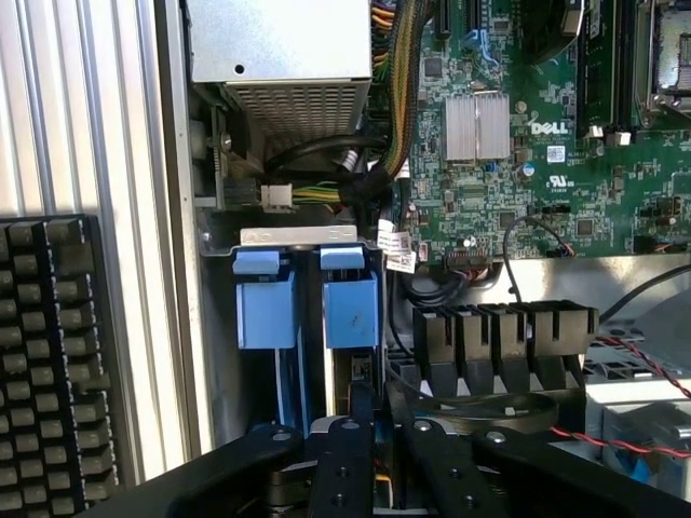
Roughly how far is the disk @ (x=351, y=308) from the keyboard @ (x=54, y=357) in the actual scene? In millimeters, please. Format: JSON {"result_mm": 242}
If you stretched a string from the spot at (x=510, y=183) straight to the spot at (x=334, y=155), how long would it be? In millimeters, please. Format: JSON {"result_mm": 127}
Give me the range from the camera to the disk @ (x=351, y=308). In millimeters, please. Format: JSON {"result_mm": 166}
is the spot at (x=96, y=201) behind the spot at (x=240, y=142) depth-wise
Format: JSON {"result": true}
